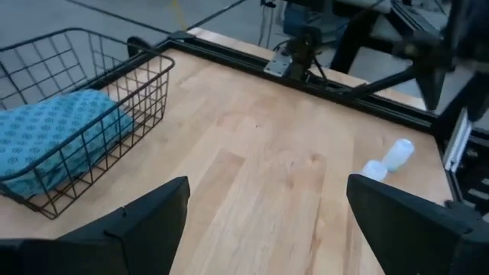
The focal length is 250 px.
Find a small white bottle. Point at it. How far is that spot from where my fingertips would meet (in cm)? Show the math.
Where the fingertips would meet: pixel (269, 183), depth ~ 11.0 cm
Small white bottle: pixel (401, 150), depth ~ 44.4 cm
Forward = object depth - fingertip depth = 44.4 - 11.0 = 33.4 cm
Right of the fingertips ~ 27.0 cm
Down from the fingertips ~ -0.1 cm
Distance = sqrt(forward**2 + right**2 + down**2) = sqrt(33.4**2 + 27.0**2 + (-0.1)**2) = 42.9 cm
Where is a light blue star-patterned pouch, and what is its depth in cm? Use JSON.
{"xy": [38, 125], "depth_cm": 32.6}
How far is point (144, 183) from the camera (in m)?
0.38
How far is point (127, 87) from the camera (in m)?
0.54
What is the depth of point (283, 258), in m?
0.33
